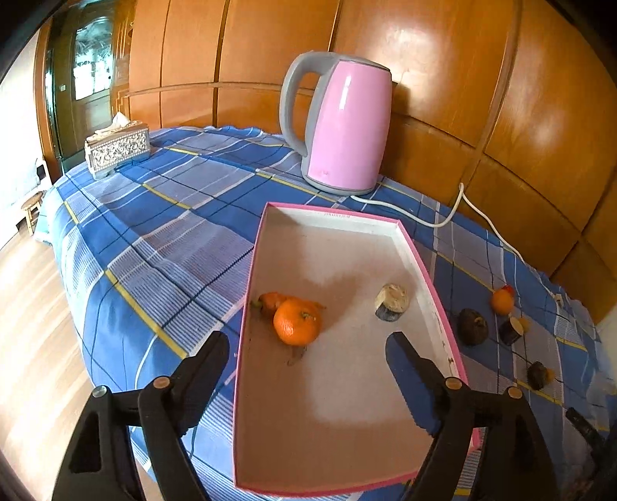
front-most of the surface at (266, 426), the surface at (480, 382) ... The surface at (266, 426)
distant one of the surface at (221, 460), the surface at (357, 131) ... The surface at (357, 131)
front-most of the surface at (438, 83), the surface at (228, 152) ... The surface at (438, 83)
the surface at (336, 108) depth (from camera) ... 31.3 centimeters
